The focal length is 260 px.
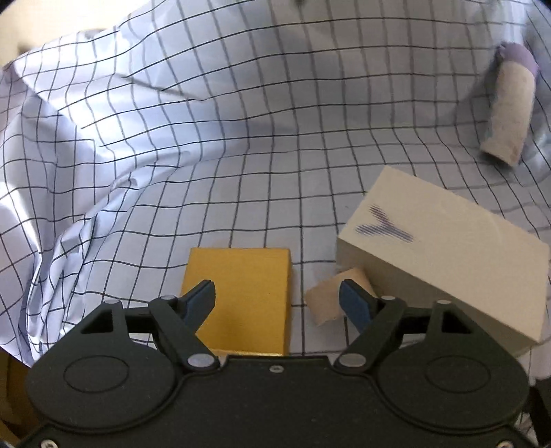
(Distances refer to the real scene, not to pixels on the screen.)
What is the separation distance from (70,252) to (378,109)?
0.43 meters

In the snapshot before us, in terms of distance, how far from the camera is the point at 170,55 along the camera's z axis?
0.766 ft

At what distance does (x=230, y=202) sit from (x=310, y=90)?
0.17 metres

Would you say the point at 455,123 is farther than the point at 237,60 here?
Yes

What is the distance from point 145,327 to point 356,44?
334 millimetres

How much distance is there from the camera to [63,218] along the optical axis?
0.25 meters

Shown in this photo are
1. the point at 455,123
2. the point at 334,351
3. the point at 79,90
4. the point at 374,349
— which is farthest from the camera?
the point at 455,123

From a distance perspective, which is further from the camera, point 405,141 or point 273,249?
point 405,141

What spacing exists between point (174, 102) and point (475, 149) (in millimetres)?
402

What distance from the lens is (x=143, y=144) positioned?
306mm

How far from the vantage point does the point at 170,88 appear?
0.27 m

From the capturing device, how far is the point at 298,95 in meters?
0.30

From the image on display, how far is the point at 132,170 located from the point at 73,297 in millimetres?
192

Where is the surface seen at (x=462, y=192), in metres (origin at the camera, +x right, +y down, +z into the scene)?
(0.208, -0.037, 0.237)

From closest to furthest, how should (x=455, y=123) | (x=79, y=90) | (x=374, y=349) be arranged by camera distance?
(x=374, y=349), (x=79, y=90), (x=455, y=123)

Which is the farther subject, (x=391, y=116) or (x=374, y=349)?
(x=391, y=116)

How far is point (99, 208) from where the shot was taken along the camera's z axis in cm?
26.9

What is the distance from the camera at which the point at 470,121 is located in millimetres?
274

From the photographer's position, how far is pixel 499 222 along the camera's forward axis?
148 mm

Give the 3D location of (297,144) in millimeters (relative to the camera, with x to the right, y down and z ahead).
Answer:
(24, -104, 323)

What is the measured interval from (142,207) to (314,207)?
0.20m

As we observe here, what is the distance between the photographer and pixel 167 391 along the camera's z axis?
45 mm

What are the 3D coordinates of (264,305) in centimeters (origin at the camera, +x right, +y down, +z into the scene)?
(-1.0, 5.5, 16.9)
